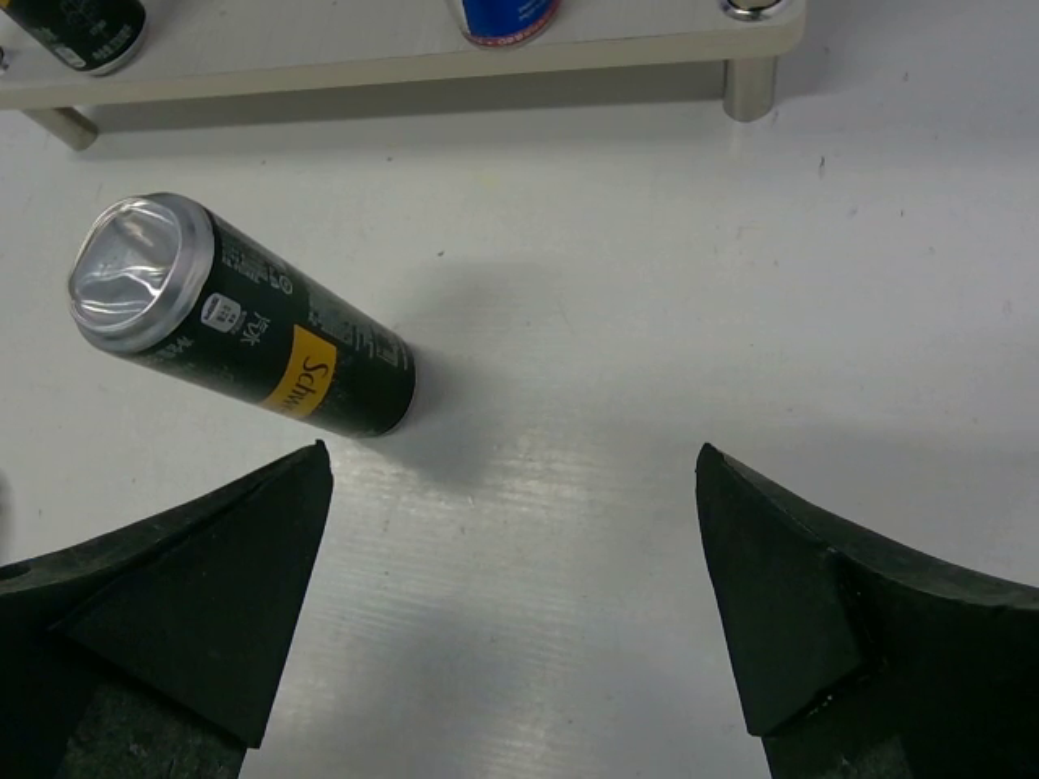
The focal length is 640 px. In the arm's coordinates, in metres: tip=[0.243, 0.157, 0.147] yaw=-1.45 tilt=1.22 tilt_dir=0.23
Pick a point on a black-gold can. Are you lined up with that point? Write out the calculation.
Black-gold can: at (174, 292)
Going straight down, the gripper lands at: (617, 530)
Error right in the picture ≈ -0.104 m
Error up in the picture ≈ 0.057 m
Picture right, in the arm's axes = (cos(yaw), sin(yaw)) = (cos(-1.45), sin(-1.45)) = (0.121, -0.993)
Picture up, in the arm's axes = (-sin(yaw), cos(yaw)) = (0.993, 0.121)
Move = error right × picture right + error up × picture up = -0.104 × (0.121, -0.993) + 0.057 × (0.993, 0.121) = (0.044, 0.110) m
Target = tip + move = (0.243, 0.157) + (0.044, 0.110) = (0.287, 0.267) m
Distance to move = √(0.044² + 0.110²) = 0.118 m
Lined up (within 0.02 m)? 0.118 ≥ 0.02, so no
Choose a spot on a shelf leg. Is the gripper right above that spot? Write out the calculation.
Shelf leg: at (749, 77)
Going straight down, the gripper lands at: (617, 530)
Error right in the picture ≈ 0.074 m
Error up in the picture ≈ 0.198 m
Picture right, in the arm's axes = (cos(yaw), sin(yaw)) = (cos(-1.45), sin(-1.45)) = (0.121, -0.993)
Picture up, in the arm's axes = (-sin(yaw), cos(yaw)) = (0.993, 0.121)
Move = error right × picture right + error up × picture up = 0.074 × (0.121, -0.993) + 0.198 × (0.993, 0.121) = (0.206, -0.050) m
Target = tip + move = (0.243, 0.157) + (0.206, -0.050) = (0.449, 0.107) m
Distance to move = √(0.206² + (-0.050)²) = 0.212 m
Lined up (within 0.02 m)? 0.212 ≥ 0.02, so no
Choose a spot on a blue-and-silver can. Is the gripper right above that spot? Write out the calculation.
Blue-and-silver can: at (495, 25)
Going straight down, the gripper lands at: (617, 530)
Error right in the picture ≈ -0.031 m
Error up in the picture ≈ 0.210 m
Picture right, in the arm's axes = (cos(yaw), sin(yaw)) = (cos(-1.45), sin(-1.45)) = (0.121, -0.993)
Picture up, in the arm's axes = (-sin(yaw), cos(yaw)) = (0.993, 0.121)
Move = error right × picture right + error up × picture up = -0.031 × (0.121, -0.993) + 0.210 × (0.993, 0.121) = (0.205, 0.056) m
Target = tip + move = (0.243, 0.157) + (0.205, 0.056) = (0.448, 0.213) m
Distance to move = √(0.205² + 0.056²) = 0.213 m
Lined up (within 0.02 m)? 0.213 ≥ 0.02, so no
